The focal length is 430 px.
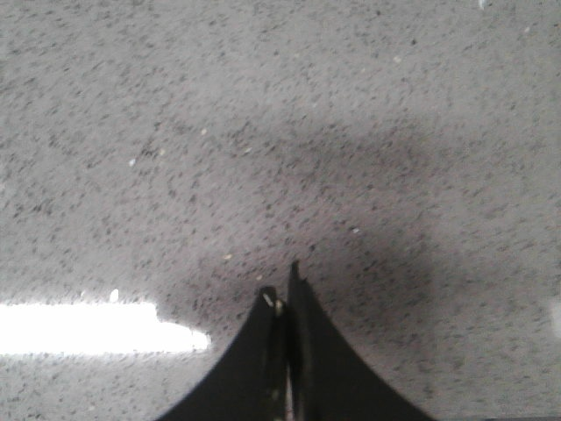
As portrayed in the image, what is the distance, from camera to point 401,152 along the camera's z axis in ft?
0.827

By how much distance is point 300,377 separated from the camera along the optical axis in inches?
3.21

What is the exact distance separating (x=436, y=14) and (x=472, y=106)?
0.060 metres

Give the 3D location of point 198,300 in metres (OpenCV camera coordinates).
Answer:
(-0.042, 0.053, 0.232)

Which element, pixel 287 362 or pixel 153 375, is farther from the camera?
pixel 153 375

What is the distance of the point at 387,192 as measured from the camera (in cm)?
24.9

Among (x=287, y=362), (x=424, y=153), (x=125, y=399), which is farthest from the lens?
(x=424, y=153)

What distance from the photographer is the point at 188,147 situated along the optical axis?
9.43 inches

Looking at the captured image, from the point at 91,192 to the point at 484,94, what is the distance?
23.3 centimetres

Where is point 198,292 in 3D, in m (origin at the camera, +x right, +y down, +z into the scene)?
(-0.042, 0.049, 0.232)

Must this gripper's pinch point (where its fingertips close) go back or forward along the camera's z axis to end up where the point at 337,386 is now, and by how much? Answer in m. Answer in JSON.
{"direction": "back", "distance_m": 0.047}

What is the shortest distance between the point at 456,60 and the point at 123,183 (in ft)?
0.678

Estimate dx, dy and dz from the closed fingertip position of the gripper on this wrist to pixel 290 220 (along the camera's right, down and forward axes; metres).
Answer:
(0.004, -0.021, 0.125)

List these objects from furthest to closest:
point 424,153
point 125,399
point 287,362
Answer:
point 424,153 > point 125,399 > point 287,362

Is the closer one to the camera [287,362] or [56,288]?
[287,362]

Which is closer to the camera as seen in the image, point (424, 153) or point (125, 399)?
point (125, 399)

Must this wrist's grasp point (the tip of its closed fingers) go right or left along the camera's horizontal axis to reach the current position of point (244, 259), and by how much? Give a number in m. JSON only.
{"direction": "left", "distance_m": 0.021}

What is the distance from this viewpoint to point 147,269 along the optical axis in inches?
9.08

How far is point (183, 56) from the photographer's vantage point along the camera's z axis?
0.801 ft

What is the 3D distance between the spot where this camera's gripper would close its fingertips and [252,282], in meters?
0.121

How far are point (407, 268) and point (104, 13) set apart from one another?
0.221 m

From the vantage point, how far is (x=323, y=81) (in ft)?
0.825

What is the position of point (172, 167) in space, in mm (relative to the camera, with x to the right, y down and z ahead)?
(-58, -18, 237)

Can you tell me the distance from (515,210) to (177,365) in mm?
210

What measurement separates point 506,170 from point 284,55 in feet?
0.483

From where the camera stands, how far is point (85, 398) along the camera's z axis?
0.724 ft

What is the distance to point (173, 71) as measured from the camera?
9.56 inches
